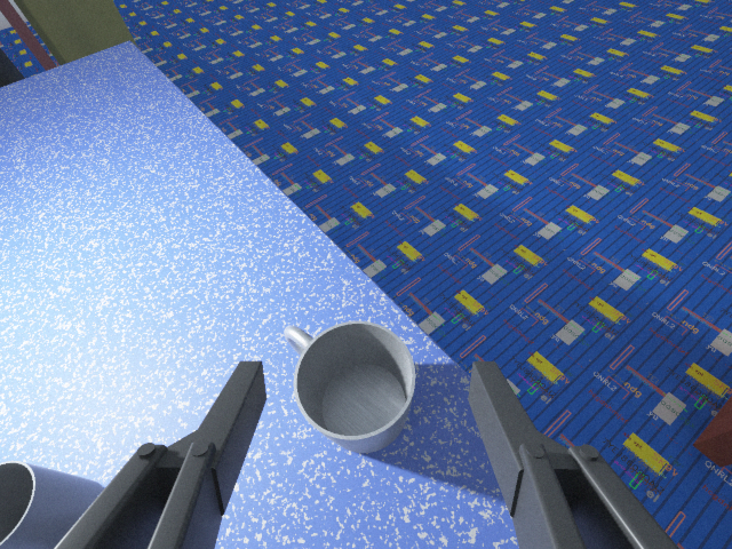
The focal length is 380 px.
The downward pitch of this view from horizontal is 53°.
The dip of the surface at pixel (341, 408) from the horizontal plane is 0°.
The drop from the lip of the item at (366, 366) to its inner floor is 5.7 centimetres.
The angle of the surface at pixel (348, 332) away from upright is 4°.
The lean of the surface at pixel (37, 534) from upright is 1°.
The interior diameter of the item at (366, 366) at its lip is 7.2 centimetres.
